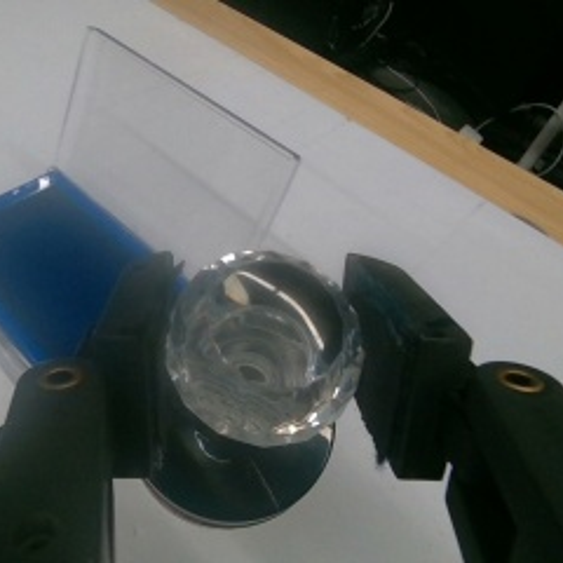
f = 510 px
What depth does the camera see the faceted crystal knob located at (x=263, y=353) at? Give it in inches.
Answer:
Depth: 4 inches.
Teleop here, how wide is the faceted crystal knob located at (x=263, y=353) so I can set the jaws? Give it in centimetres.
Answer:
The faceted crystal knob located at (x=263, y=353): about 3 centimetres.
